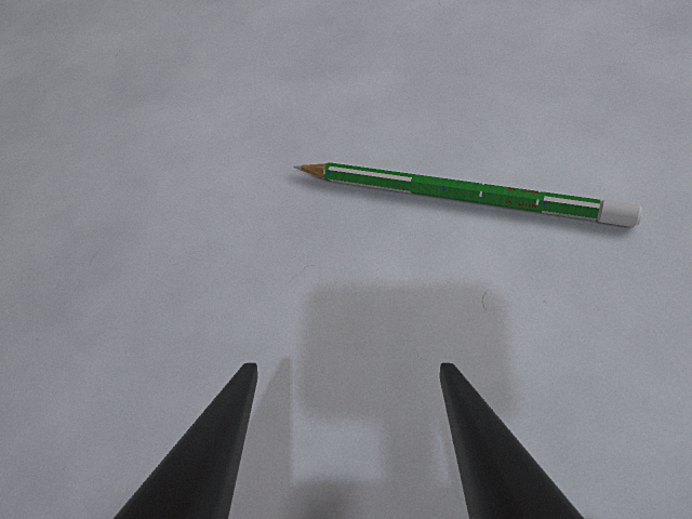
- the pencil located at x=481, y=194 depth: 19 centimetres
- depth at the spot at pixel x=612, y=82: 22 centimetres
- the pencil located at x=481, y=194 to the spot at pixel x=195, y=426 dist: 13 centimetres
